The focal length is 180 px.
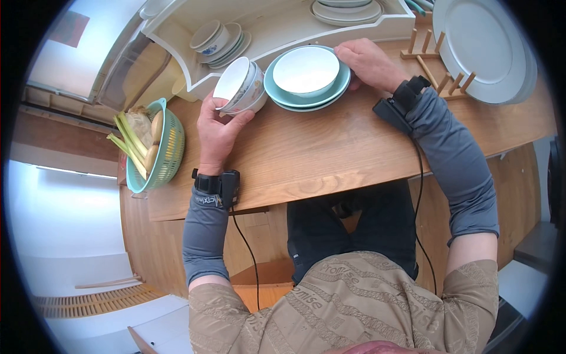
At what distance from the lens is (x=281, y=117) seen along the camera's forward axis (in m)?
0.341

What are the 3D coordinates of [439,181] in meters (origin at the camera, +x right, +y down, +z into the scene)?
(0.251, -0.002, 0.220)

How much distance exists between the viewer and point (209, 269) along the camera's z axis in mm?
309

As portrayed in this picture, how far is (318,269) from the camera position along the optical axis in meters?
0.414

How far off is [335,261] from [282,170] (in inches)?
10.50

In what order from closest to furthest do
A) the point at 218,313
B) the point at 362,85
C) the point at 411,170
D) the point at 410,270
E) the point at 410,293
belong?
1. the point at 410,293
2. the point at 218,313
3. the point at 411,170
4. the point at 362,85
5. the point at 410,270

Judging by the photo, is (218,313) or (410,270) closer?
(218,313)

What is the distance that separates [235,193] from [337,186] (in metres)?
0.186

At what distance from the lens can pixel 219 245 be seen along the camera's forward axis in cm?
36.2

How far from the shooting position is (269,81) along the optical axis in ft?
0.890

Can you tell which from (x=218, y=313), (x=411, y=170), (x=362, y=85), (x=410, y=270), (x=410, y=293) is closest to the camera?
(x=410, y=293)

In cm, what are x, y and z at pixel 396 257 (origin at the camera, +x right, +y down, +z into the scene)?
(33.2, 22.7, 43.9)

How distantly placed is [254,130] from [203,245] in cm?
26.1

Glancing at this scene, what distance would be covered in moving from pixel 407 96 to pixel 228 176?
32.1cm

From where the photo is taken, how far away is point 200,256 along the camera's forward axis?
33.0cm

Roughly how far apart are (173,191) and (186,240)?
0.195m

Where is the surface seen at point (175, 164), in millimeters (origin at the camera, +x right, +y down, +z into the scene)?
(-286, -45, 403)

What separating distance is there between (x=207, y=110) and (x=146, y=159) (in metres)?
0.227

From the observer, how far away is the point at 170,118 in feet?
1.169

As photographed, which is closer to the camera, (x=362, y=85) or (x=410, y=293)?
(x=410, y=293)

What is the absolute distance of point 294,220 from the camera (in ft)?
1.881

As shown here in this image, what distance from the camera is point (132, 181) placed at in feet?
1.331

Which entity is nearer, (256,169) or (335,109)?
(335,109)
